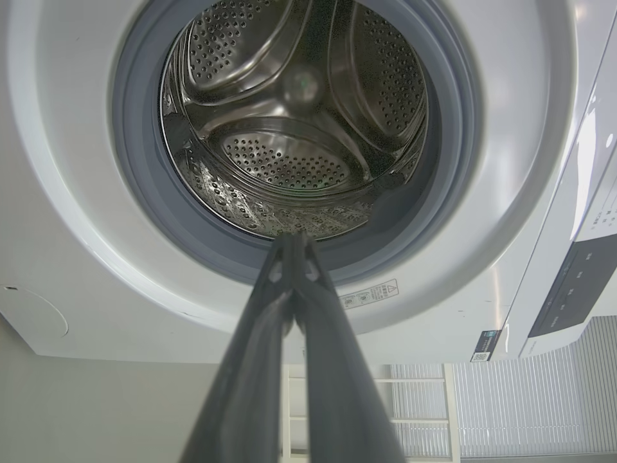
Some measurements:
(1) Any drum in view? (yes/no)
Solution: yes
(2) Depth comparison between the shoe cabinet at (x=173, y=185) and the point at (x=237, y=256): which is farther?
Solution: no shoe cabinet in view
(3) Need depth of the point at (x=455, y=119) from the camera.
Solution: 0.279 m
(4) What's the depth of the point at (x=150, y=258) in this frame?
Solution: 0.391 m
